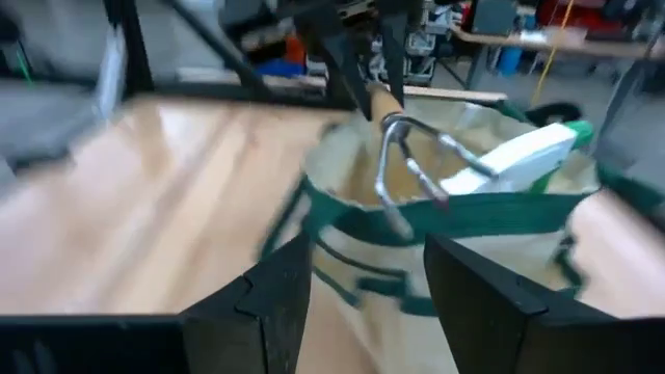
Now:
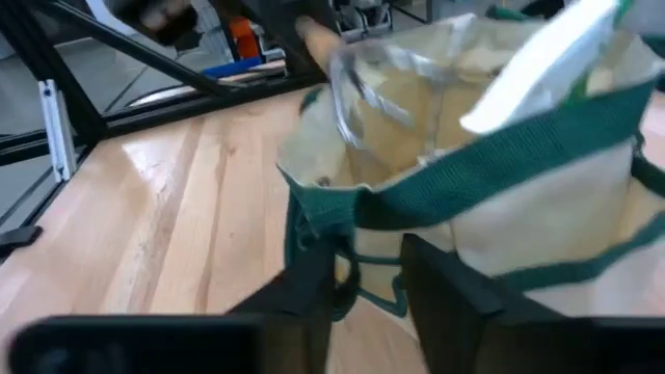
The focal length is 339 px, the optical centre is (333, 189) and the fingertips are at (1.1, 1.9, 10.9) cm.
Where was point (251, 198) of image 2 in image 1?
[258, 190]
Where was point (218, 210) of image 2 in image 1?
[227, 190]
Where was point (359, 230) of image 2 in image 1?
[342, 234]
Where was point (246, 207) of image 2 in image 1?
[252, 195]
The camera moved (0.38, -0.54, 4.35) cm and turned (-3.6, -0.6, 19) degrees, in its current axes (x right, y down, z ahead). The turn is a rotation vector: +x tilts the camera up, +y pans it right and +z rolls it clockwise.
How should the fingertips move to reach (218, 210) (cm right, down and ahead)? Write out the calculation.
Same point in image 1: (227, 190)
Lens distortion: small
With the camera's turn undone = (227, 190) rotated by (3.6, 0.6, -19) degrees = (234, 203)
Shift in x = 234 - 218 = 16 px
Pixels from centre = 234 - 333 = -99 px
Depth = (focal length * move right - pixels from centre * move ahead) / shift = (339 * 0.38 - (-99) * 4.35) / 16 = (128.82 - (-430.65)) / 16 = 559.47 / 16 = 35.0 cm
Right of the camera = (x - centre x) * depth / focal length = (218 - 333) * 35.0 / 339 = -11.9 cm
Down from the camera = (y - centre y) * depth / focal length = (210 - 189) * 35.0 / 339 = 2.2 cm
From the fingertips = (right, down, depth) - fingertips = (-11.9, 2.2, 35.0) - (1.1, 1.9, 10.9) = (-13.0, 0.3, 24.1) cm
Would closing now pinch that exact spot? no
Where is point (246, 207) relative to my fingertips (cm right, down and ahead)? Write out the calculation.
Same point in image 1: (252, 195)
Lens distortion: small
With the camera's turn undone = (252, 195) rotated by (3.6, 0.6, -19) degrees = (259, 199)
Shift in x = 259 - 246 = 13 px
Pixels from centre = 259 - 333 = -74 px
Depth = (focal length * move right - pixels from centre * move ahead) / shift = (339 * 0.38 - (-74) * 4.35) / 13 = (128.82 - (-321.9)) / 13 = 450.72 / 13 = 34.7 cm
Right of the camera = (x - centre x) * depth / focal length = (246 - 333) * 34.7 / 339 = -8.9 cm
Down from the camera = (y - centre y) * depth / focal length = (207 - 189) * 34.7 / 339 = 1.8 cm
From the fingertips = (right, down, depth) - fingertips = (-8.9, 1.8, 34.7) - (1.1, 1.9, 10.9) = (-10.0, -0.1, 23.8) cm
Would closing now pinch that exact spot? no
